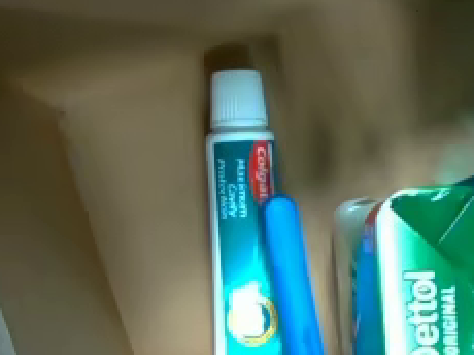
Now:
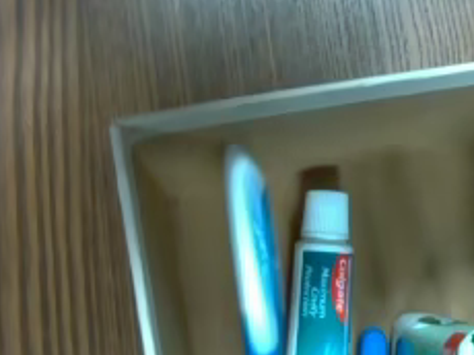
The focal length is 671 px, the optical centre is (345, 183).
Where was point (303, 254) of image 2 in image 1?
[215, 148]
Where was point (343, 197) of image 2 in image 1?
[253, 75]
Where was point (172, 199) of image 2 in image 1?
[56, 108]
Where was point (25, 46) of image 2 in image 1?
out of view
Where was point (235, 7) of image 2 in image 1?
out of view
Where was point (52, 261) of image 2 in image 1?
out of view
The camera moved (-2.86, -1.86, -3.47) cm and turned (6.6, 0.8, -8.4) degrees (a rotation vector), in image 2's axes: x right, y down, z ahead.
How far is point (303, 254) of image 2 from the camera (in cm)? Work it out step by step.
In image 1: (215, 148)
Lens distortion: small
Without the rotation = (215, 148) rotated by (-6.6, -0.8, 8.4) degrees = (206, 206)
Shift in x = 206 - 303 = -97 px
Pixels from centre = 206 - 345 = -139 px
Depth = (focal length · move right - pixels from centre · move ahead) / shift = (671 · (-2.86) - (-139) · (-3.47)) / (-97) = (-1919.06 - 482.33) / (-97) = -2401.39 / (-97) = 24.8 cm
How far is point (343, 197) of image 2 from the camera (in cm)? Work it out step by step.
In image 1: (253, 75)
Lens distortion: small
Without the rotation = (253, 75) rotated by (-6.6, -0.8, 8.4) degrees = (256, 140)
Shift in x = 256 - 343 = -87 px
Pixels from centre = 256 - 345 = -89 px
Depth = (focal length · move right - pixels from centre · move ahead) / shift = (671 · (-2.86) - (-89) · (-3.47)) / (-87) = (-1919.06 - 308.83) / (-87) = -2227.89 / (-87) = 25.6 cm
